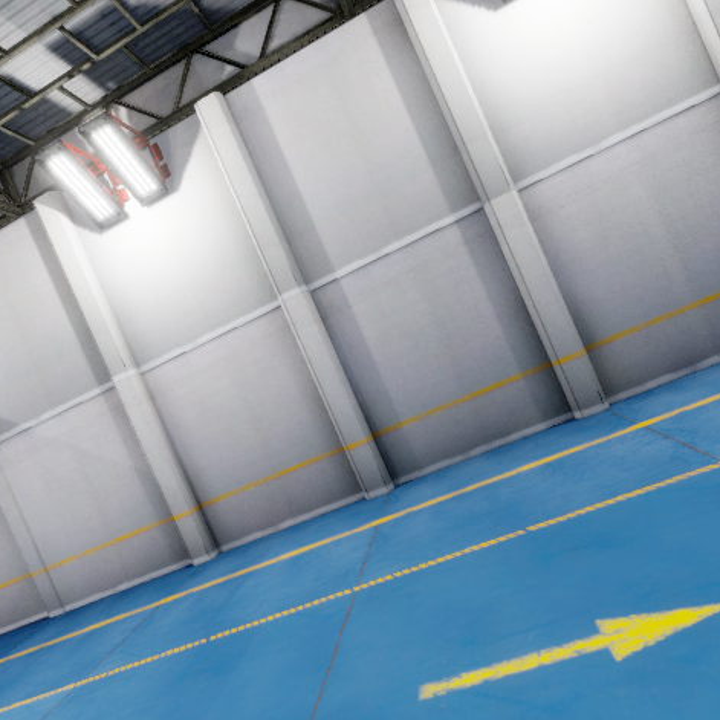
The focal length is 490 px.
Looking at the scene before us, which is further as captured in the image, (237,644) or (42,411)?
(42,411)

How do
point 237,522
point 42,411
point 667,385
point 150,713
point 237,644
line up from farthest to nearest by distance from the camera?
1. point 42,411
2. point 237,522
3. point 667,385
4. point 237,644
5. point 150,713

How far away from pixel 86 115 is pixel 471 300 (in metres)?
8.33

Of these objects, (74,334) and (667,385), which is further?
(74,334)

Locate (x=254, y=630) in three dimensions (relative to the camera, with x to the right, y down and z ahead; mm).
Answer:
(-1216, 3126, 5495)

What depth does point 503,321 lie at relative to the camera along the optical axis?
28.5ft

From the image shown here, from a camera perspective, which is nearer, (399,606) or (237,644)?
(399,606)

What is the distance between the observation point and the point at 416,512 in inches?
281

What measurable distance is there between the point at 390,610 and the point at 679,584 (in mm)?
2475

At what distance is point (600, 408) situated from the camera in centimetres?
826

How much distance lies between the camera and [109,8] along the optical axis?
316 inches

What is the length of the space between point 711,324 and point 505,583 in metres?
6.45

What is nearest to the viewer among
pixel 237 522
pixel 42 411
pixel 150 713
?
pixel 150 713

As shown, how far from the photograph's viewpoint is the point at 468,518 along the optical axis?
20.0 ft

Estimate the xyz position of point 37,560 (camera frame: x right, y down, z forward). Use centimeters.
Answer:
(-709, 442, 1050)

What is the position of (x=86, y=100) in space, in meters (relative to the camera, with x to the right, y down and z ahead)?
(-5.30, -5.00, 9.63)

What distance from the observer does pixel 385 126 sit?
8.87 meters

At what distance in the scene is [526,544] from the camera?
4806mm

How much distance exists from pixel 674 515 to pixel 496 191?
591 centimetres

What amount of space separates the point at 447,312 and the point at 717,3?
20.0 ft

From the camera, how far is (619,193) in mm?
8287

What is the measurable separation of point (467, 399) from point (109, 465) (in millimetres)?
7460

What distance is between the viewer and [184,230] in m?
9.60
